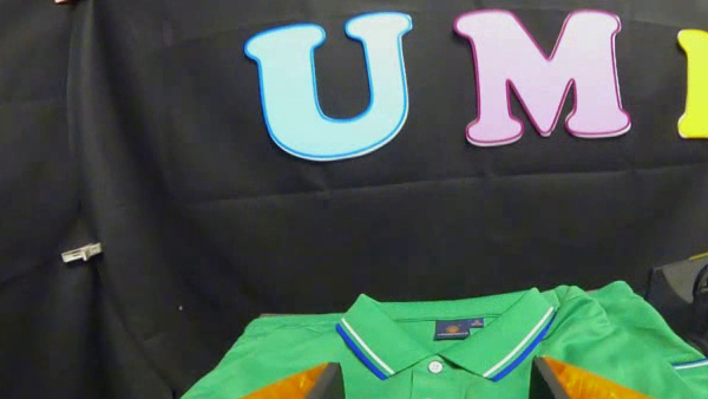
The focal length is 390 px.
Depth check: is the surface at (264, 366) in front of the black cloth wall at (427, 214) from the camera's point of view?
yes
